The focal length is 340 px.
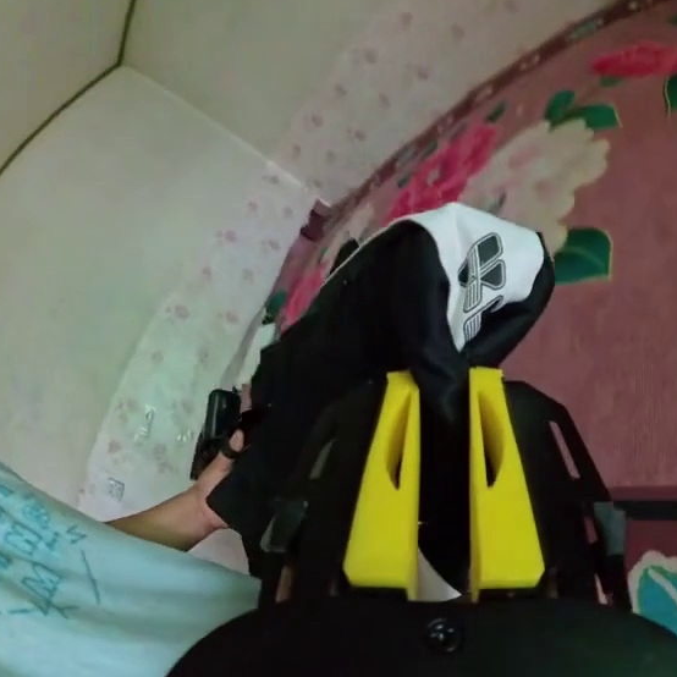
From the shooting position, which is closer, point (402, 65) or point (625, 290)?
point (625, 290)

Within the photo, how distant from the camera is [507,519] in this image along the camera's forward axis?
5.8cm

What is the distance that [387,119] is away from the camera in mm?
1543

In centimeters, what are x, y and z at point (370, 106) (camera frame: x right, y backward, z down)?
(9.2, -152.4, -115.2)

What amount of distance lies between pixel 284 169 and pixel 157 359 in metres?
1.341

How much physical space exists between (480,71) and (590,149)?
3.608 feet

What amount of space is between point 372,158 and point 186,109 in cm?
126.2

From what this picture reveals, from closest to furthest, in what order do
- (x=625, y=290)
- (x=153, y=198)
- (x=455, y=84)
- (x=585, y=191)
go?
(x=625, y=290) < (x=585, y=191) < (x=455, y=84) < (x=153, y=198)

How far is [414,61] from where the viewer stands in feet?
4.058

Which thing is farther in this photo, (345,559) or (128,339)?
(128,339)

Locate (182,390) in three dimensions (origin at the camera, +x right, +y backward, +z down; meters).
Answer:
(-0.813, -1.721, 0.246)

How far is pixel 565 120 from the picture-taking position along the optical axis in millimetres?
527

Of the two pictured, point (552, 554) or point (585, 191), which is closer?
point (552, 554)

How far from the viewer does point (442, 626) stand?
41 millimetres

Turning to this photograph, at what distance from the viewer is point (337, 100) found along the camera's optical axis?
5.145 ft

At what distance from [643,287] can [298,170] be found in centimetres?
214.3

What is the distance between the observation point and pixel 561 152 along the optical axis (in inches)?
19.00

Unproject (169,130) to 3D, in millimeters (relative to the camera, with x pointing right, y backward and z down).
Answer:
(-1104, -1836, -1246)

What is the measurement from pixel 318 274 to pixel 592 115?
48.44 inches

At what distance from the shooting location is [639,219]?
0.922ft

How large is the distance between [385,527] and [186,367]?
1870 mm

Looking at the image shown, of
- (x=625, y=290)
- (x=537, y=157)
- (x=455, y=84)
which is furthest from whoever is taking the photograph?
(x=455, y=84)

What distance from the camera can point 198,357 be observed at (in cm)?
178.1
